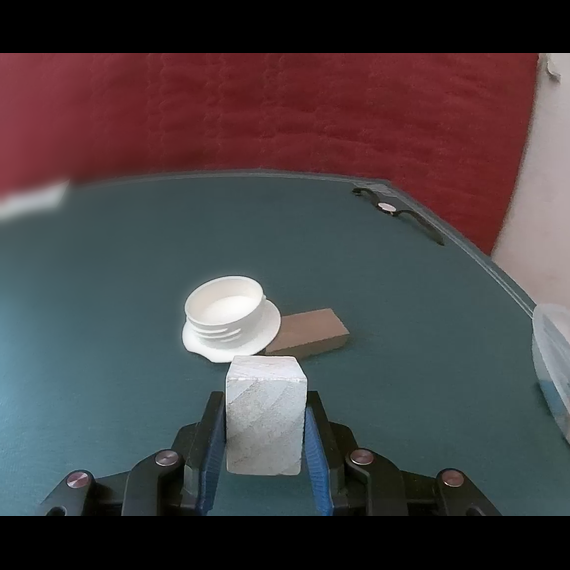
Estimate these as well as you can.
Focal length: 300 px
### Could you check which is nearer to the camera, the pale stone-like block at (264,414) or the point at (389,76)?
The pale stone-like block at (264,414).

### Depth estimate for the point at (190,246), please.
290 mm.

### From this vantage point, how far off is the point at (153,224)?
321 mm.

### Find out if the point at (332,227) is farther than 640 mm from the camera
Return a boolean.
False

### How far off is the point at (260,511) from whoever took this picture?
111 mm.

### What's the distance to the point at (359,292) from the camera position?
264 mm.

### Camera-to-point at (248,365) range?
118 mm.

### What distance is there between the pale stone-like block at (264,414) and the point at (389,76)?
636 mm.

